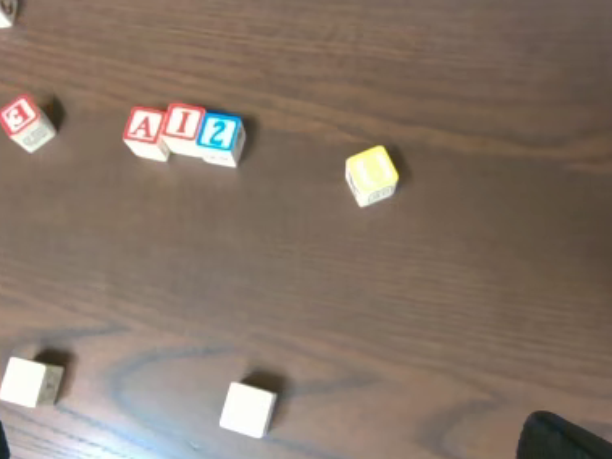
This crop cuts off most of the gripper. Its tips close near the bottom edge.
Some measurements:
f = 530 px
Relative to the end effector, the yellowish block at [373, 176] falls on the right.
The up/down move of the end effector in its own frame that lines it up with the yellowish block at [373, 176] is 3.0 centimetres down.
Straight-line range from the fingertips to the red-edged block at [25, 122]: 42.1 centimetres.
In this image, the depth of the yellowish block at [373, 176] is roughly 38.0 centimetres.
